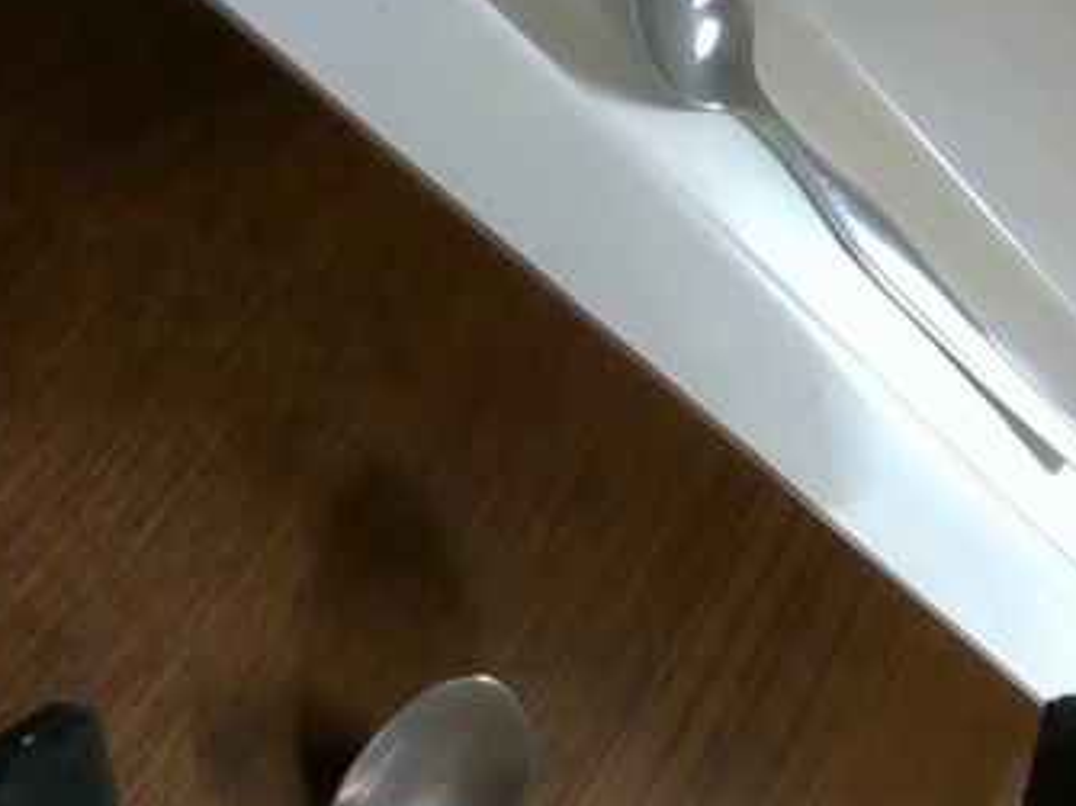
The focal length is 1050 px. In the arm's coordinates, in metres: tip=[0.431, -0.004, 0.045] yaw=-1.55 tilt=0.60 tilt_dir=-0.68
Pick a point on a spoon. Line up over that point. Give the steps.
Spoon: pixel (435, 785)
Spot straight below the gripper: (408, 620)
Gap right in the image ≈ 0.003 m
Gap up in the image ≈ -0.022 m
Image right, in the arm's axes = (cos(yaw), sin(yaw)) = (cos(-1.55), sin(-1.55)) = (0.021, -1.000)
Image up, in the arm's axes = (-sin(yaw), cos(yaw)) = (1.000, 0.021)
Move = gap right × image right + gap up × image up = 0.003 × (0.021, -1.000) + (-0.022) × (1.000, 0.021) = (-0.022, -0.003) m
Goal = tip + move = (0.431, -0.004) + (-0.022, -0.003) = (0.409, -0.007) m
Distance to move = √((-0.022)² + (-0.003)²) = 0.022 m
Lined up before moving (within 0.02 m)? 0.022 ≥ 0.02, so no
